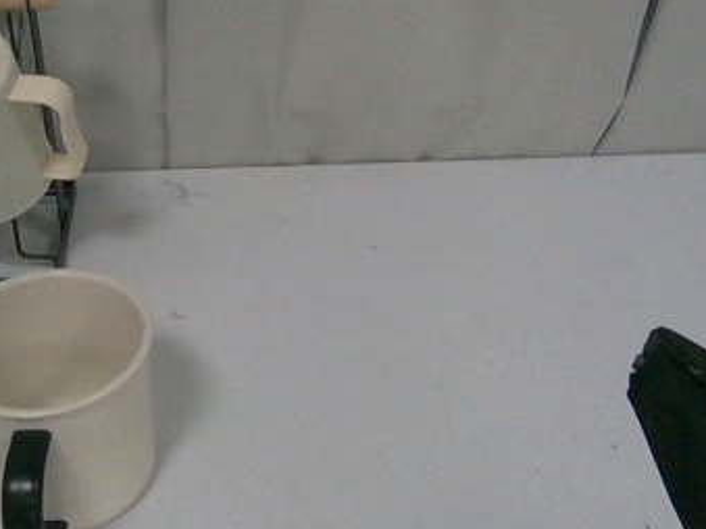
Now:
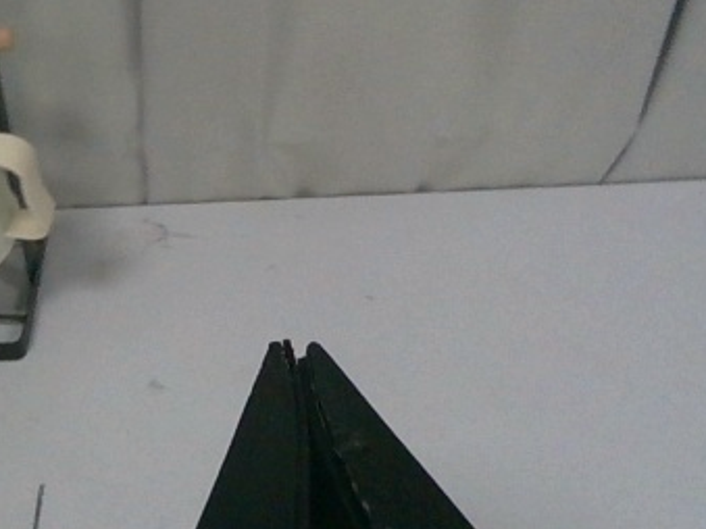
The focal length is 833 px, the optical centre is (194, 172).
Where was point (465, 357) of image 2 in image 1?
[459, 297]
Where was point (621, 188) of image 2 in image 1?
[611, 159]
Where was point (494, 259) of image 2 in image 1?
[489, 217]
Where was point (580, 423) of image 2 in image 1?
[562, 352]
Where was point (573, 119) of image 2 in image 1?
[564, 91]
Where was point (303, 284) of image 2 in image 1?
[311, 236]
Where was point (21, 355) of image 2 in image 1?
hidden
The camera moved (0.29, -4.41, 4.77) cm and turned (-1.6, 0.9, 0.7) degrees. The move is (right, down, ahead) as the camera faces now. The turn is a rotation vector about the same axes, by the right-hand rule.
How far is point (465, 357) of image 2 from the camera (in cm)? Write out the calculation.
In image 1: (459, 297)
Lens distortion: small
Without the rotation = (459, 297) rotated by (1.6, -0.9, -0.7) degrees = (445, 270)
Parallax in y = 270 - 357 = -87 px
Pixels from centre = 270 - 172 = 98 px
Depth = (focal length · move down - pixels from centre · move ahead) / parallax = (833 · (-4.41) - 98 · 4.77) / (-87) = (-3673.53 - 467.46) / (-87) = -4140.99 / (-87) = 47.6 cm
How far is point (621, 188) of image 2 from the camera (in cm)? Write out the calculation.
In image 1: (611, 159)
Lens distortion: small
Without the rotation = (611, 159) rotated by (1.6, -0.9, -0.7) degrees = (595, 131)
Parallax in y = 131 - 188 = -57 px
Pixels from centre = 131 - 172 = -41 px
Depth = (focal length · move down - pixels from centre · move ahead) / parallax = (833 · (-4.41) - (-41) · 4.77) / (-57) = (-3673.53 - (-195.57)) / (-57) = -3477.96 / (-57) = 61.0 cm
